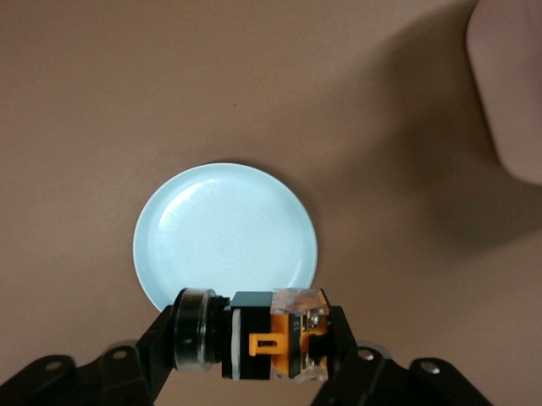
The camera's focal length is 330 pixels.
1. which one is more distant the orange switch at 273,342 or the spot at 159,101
The spot at 159,101 is further.
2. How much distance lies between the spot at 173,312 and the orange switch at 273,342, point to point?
It's about 4.5cm.
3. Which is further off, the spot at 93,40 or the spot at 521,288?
The spot at 521,288 is further away.
